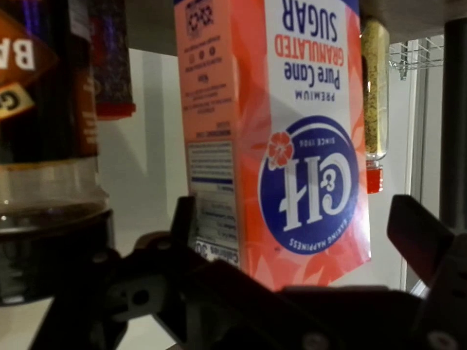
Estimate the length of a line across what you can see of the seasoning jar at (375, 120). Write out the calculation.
Real size ≈ 14.5 cm
Opposite edges: (375, 19), (375, 193)
Size in the image = 193 − 19 = 174 px
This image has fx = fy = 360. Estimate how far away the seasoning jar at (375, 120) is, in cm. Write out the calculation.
Depth = focal length × real size ÷ size in the image = 360 × 14.5 ÷ 174 = 30.0 cm
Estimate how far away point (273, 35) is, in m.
0.143
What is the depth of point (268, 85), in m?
0.143
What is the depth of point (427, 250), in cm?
13.1
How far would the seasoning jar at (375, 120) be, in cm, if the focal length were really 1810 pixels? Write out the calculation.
Depth = focal length × real size ÷ size in the image = 1810 × 14.5 ÷ 174 = 150.8 cm
